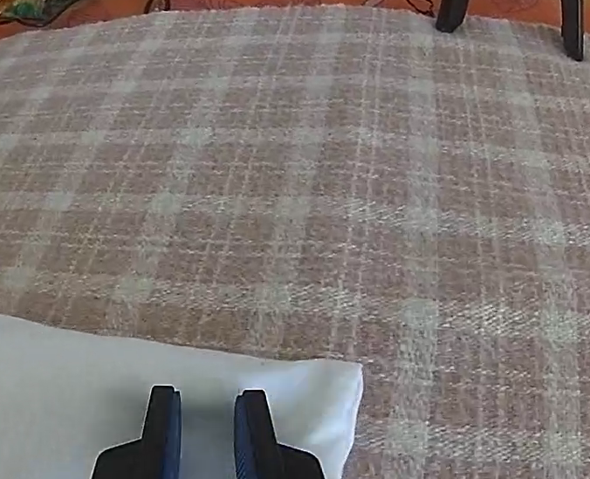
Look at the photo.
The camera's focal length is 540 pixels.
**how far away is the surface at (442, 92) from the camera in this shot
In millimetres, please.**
224 mm

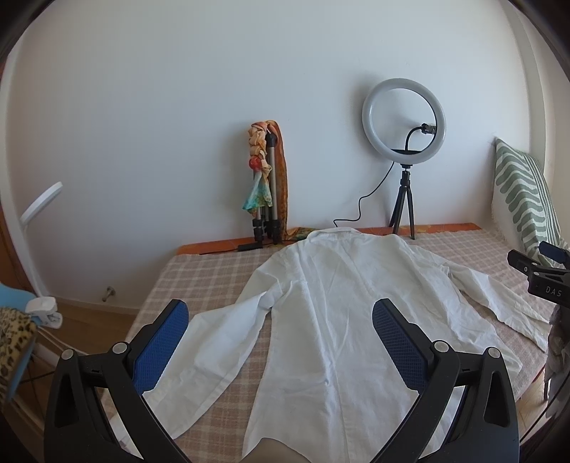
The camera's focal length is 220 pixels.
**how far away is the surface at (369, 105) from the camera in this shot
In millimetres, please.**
471 mm

